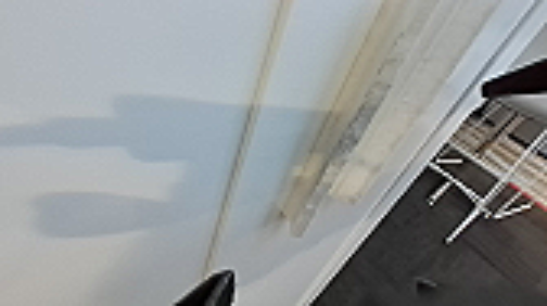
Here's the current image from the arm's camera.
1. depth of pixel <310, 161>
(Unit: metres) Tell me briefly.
It's roughly 0.233 m from the lens.
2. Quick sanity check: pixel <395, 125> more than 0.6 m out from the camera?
no
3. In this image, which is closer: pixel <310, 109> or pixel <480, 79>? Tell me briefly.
It looks like pixel <310, 109> is nearer.
